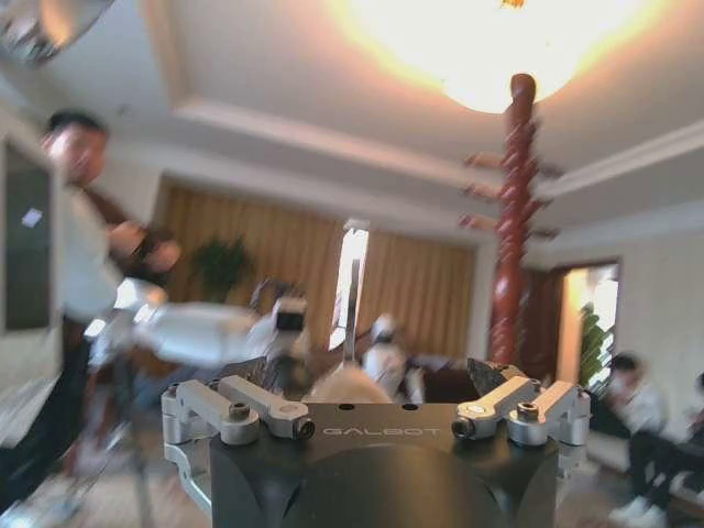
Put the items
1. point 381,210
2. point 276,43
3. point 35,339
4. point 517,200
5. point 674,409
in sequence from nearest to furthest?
1. point 35,339
2. point 517,200
3. point 276,43
4. point 674,409
5. point 381,210

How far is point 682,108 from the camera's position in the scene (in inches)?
104.63

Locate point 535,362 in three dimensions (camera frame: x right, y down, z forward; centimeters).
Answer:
(220.8, 112.7, 503.3)

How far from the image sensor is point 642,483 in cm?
296.4

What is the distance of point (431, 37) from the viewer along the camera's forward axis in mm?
2416

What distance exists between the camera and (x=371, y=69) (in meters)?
2.818

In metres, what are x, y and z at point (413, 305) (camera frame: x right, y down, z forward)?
(0.864, 0.506, 5.657)

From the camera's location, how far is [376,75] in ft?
9.396

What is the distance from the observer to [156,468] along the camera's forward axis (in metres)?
2.568

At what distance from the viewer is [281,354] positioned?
574mm

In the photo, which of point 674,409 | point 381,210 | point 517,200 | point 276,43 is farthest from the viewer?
point 381,210

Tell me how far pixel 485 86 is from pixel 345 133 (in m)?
1.906

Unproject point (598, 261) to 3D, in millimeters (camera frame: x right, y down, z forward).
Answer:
(2766, -59, 4698)

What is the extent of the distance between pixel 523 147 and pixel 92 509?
238.0 cm

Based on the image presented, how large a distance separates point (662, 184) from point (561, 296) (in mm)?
2059

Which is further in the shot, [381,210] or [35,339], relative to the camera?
[381,210]

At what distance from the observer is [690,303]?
365.1 cm

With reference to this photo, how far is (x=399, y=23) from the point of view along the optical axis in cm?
234.7

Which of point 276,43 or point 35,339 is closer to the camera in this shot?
point 35,339

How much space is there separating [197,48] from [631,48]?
261.2 centimetres

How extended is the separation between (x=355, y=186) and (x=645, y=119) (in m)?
2.669

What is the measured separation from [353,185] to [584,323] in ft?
10.223

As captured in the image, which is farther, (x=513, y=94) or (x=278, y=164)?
(x=278, y=164)
